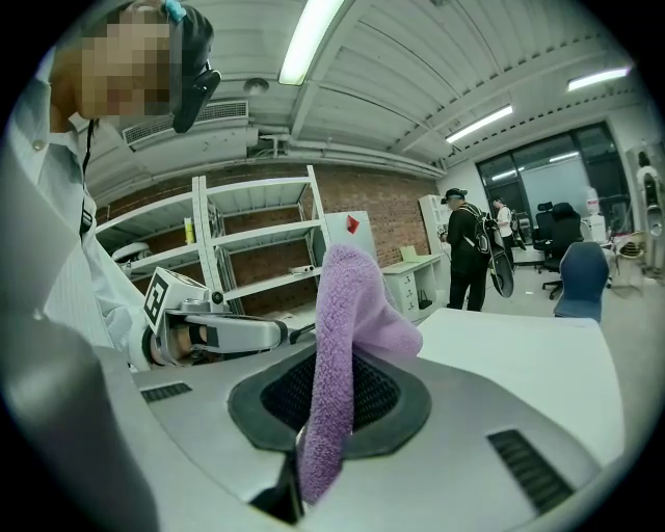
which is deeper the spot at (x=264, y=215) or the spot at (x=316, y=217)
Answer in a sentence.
Between the spot at (x=264, y=215) and the spot at (x=316, y=217), the greater distance from the camera belongs to the spot at (x=264, y=215).
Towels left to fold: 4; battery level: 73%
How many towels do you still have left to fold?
4 towels
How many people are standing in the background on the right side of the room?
There are two people standing there.
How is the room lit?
By bright ceiling strip lights
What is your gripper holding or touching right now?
A fuzzy purple cloth
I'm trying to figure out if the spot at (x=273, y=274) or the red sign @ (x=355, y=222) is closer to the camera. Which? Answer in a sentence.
Between the spot at (x=273, y=274) and the red sign @ (x=355, y=222), the one more in the foreground is the red sign @ (x=355, y=222).
